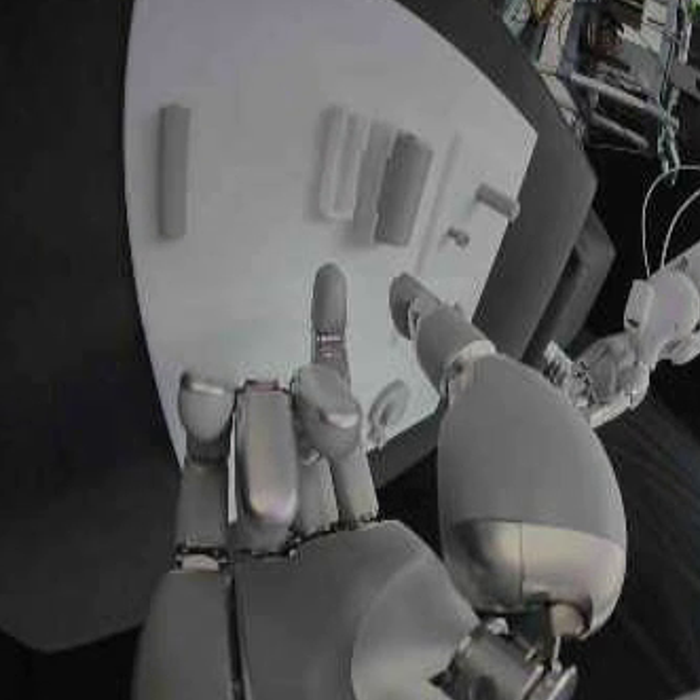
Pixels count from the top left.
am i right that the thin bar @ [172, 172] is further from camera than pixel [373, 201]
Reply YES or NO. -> NO
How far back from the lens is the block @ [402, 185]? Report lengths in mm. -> 171 millimetres
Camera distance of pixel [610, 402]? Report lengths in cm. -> 25.0 centimetres
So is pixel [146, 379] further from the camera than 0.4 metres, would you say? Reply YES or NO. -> NO
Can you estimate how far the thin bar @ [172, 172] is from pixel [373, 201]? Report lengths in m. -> 0.136 metres
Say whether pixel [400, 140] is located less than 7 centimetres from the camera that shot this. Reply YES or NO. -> NO
